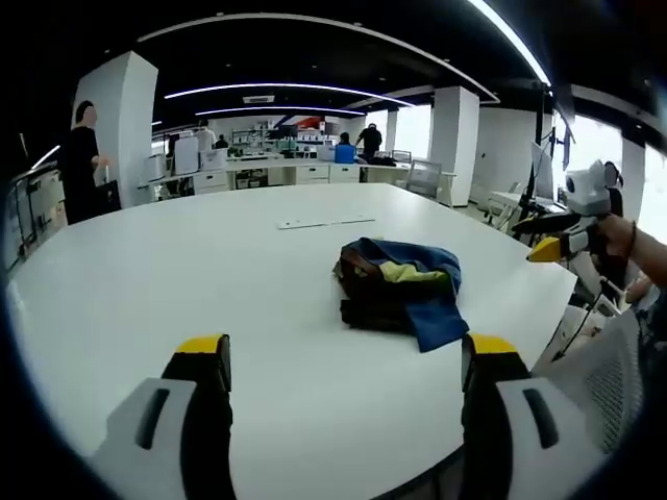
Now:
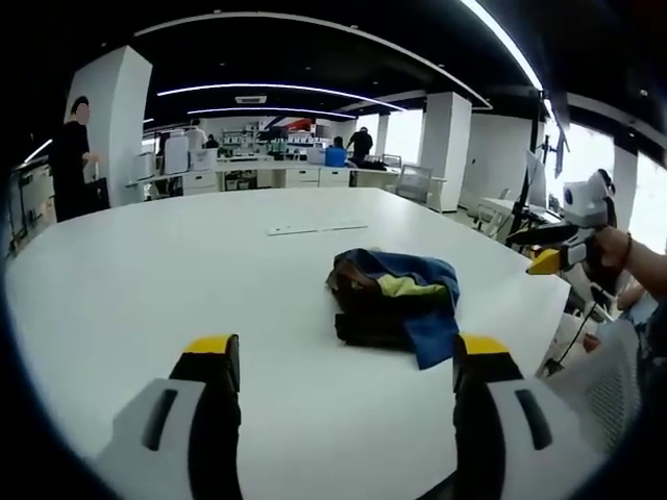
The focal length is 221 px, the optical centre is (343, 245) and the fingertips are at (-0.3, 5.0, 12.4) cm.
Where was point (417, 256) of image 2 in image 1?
[420, 245]
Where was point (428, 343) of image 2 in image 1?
[430, 327]
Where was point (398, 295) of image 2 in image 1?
[400, 281]
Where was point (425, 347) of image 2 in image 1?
[427, 331]
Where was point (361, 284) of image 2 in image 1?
[364, 271]
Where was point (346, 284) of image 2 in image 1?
[350, 270]
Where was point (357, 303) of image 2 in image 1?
[361, 290]
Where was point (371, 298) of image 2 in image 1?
[374, 285]
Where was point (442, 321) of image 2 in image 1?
[444, 307]
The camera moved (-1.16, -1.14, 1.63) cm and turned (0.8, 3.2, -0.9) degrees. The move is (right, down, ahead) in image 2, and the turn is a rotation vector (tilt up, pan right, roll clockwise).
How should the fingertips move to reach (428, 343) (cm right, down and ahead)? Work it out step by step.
Same point in image 1: (430, 327)
Lens distortion: too large to triangulate
Depth ~ 24.8 cm
Right of the camera ~ 10.9 cm
Down from the camera ~ 12.5 cm
Offset = (right, down, depth) - fingertips = (10.9, 12.5, 24.8) - (-0.3, 5.0, 12.4) = (11.2, 7.5, 12.4) cm
Would the fingertips close on that exact spot? no
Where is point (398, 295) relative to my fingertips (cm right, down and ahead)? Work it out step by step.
Same point in image 1: (400, 281)
Lens distortion: too large to triangulate
Depth ~ 27.0 cm
Right of the camera ~ 7.0 cm
Down from the camera ~ 6.3 cm
Offset = (right, down, depth) - fingertips = (7.0, 6.3, 27.0) - (-0.3, 5.0, 12.4) = (7.3, 1.3, 14.6) cm
Would the fingertips close on that exact spot? no
